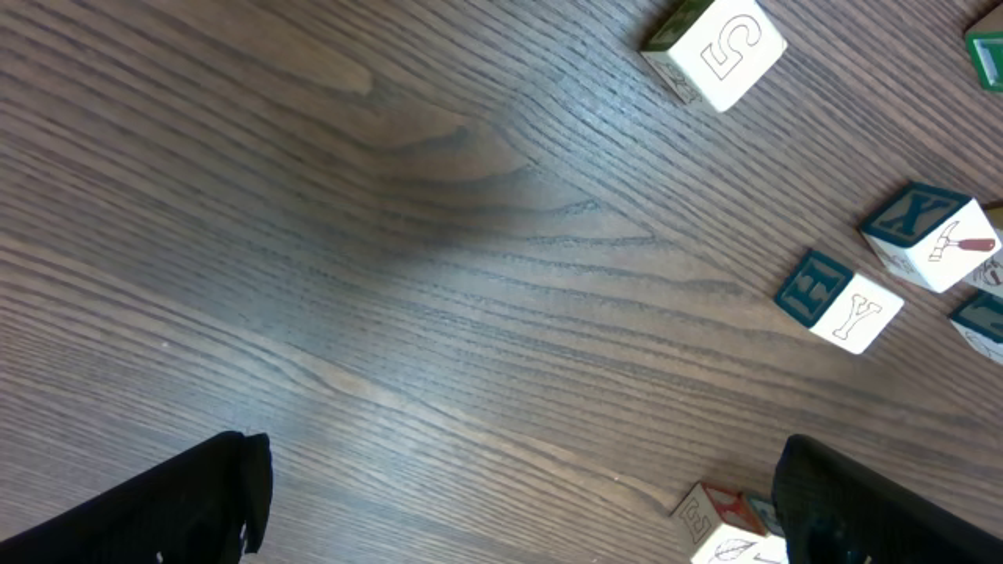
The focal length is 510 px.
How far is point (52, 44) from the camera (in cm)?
17.2
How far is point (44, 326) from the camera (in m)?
0.212
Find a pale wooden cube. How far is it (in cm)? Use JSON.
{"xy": [931, 237], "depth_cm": 20.3}
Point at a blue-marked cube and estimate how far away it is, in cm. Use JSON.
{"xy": [977, 318], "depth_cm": 24.5}
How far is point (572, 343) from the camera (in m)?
0.241
